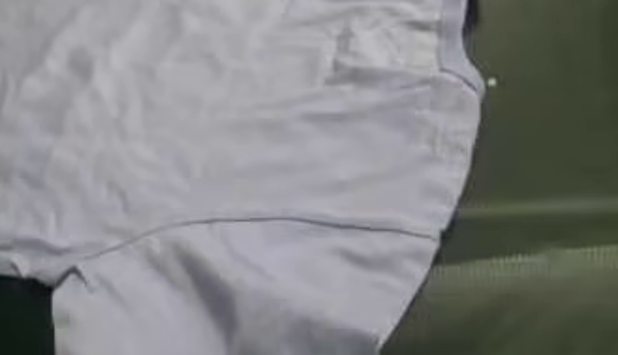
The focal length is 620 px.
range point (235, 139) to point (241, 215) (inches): 2.5
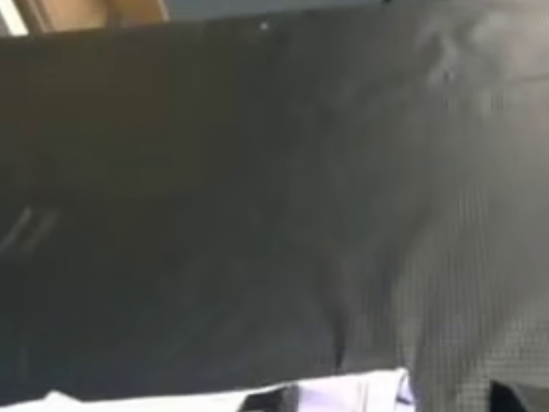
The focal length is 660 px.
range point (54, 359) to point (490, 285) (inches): 7.3
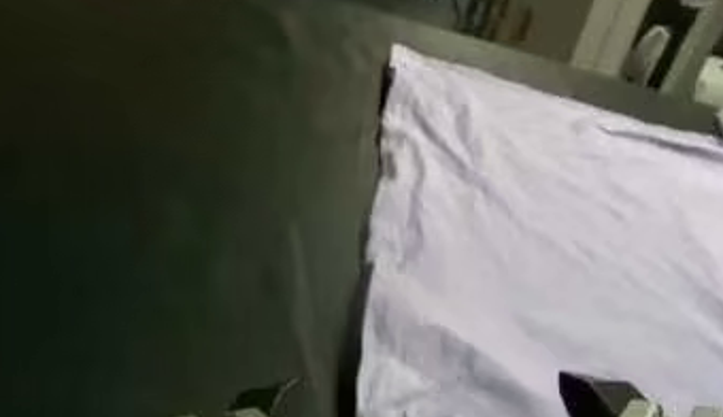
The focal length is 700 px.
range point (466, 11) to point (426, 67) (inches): 115.7
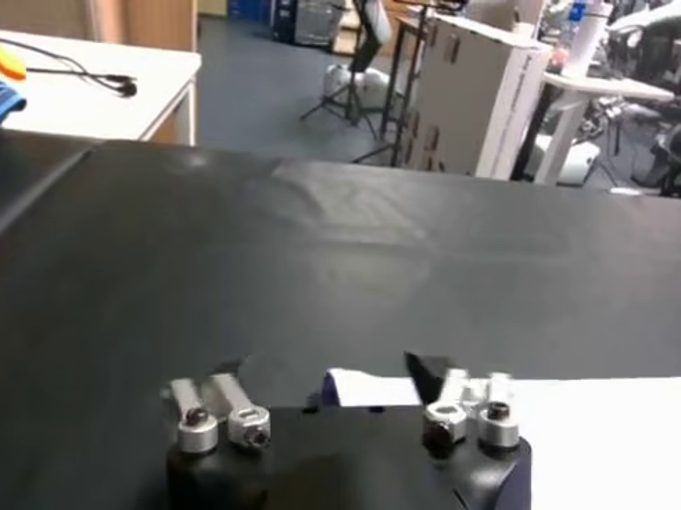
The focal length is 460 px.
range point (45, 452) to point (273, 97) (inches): 148.2
